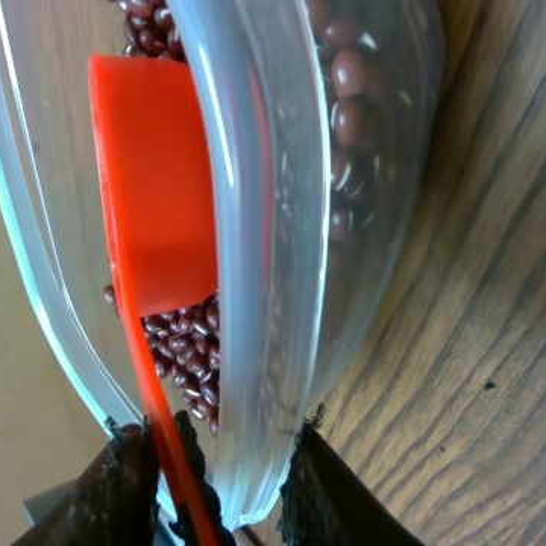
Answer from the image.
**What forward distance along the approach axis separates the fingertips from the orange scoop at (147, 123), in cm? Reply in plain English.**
Counting only the direction the gripper points, the orange scoop at (147, 123) is ahead of the jaw tips by 3 cm.

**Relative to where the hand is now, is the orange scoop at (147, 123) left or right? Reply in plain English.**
The lateral correction needed for the orange scoop at (147, 123) is to the left.

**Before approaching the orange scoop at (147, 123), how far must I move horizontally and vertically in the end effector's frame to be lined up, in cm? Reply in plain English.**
The alignment correction needed for the orange scoop at (147, 123) in the end effector's frame is 2 cm to the left and 6 cm up.

